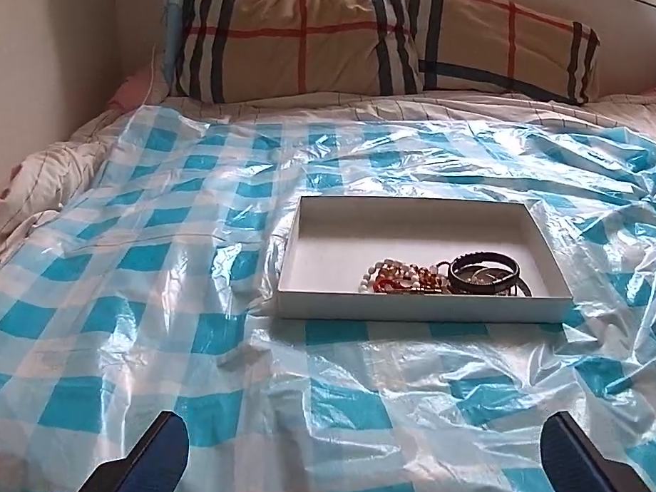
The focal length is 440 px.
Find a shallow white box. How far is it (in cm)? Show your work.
Pixel: (338, 236)
Opposite edges: (285, 255), (556, 264)
Span in the image = √((556 − 285)² + (264 − 255)²) = 271 px
Real span ≈ 30.8 cm
Distance from the camera = focal length × real span / span in the image = 440 × 30.8 / 271 = 50.0 cm
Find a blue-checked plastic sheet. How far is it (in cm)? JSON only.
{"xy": [362, 474], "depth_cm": 25.1}
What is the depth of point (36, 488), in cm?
21.9
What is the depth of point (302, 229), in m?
0.543
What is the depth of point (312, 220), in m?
0.556
